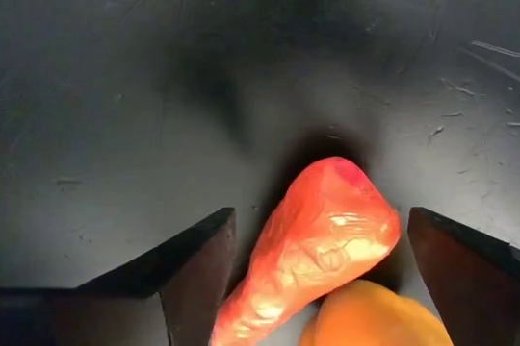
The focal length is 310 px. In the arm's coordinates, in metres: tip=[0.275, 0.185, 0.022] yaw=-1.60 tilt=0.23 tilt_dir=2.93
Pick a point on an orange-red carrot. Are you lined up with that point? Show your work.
Orange-red carrot: at (317, 244)
Spot straight below the gripper: (331, 223)
Error right in the picture ≈ -0.005 m
Error up in the picture ≈ -0.001 m
Picture right, in the arm's axes = (cos(yaw), sin(yaw)) = (cos(-1.60), sin(-1.60)) = (-0.029, -1.000)
Picture up, in the arm's axes = (-sin(yaw), cos(yaw)) = (1.000, -0.029)
Move = error right × picture right + error up × picture up = -0.005 × (-0.029, -1.000) + (-0.001) × (1.000, -0.029) = (-0.001, 0.005) m
Goal = tip + move = (0.275, 0.185) + (-0.001, 0.005) = (0.274, 0.190) m
Length of the move = √((-0.001)² + 0.005²) = 0.005 m
Lined up (within 0.02 m)? 0.005 < 0.02, so yes
